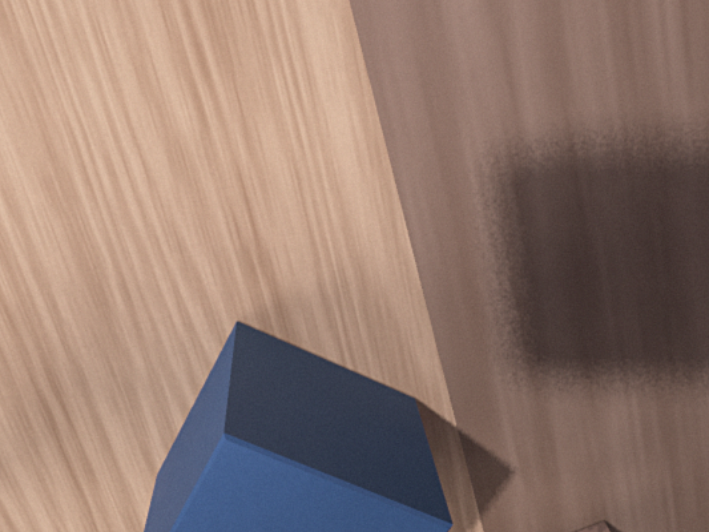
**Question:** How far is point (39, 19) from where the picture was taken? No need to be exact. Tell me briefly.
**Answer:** Maybe 0.11 m.

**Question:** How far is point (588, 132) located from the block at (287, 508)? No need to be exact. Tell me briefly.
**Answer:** Roughly 0.07 m.

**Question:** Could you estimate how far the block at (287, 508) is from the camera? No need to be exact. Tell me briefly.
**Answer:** Estimated at 0.10 m.

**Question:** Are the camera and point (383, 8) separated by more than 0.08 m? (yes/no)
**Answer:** yes

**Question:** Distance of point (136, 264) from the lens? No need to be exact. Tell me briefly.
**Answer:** Approximately 0.12 m.

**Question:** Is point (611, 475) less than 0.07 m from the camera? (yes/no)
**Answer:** no

